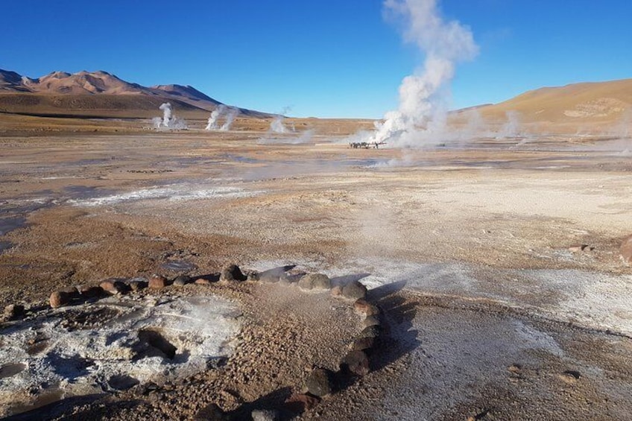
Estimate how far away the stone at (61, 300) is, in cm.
636.7
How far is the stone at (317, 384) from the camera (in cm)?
438.7
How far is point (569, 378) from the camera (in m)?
4.633
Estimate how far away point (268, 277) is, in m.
7.250
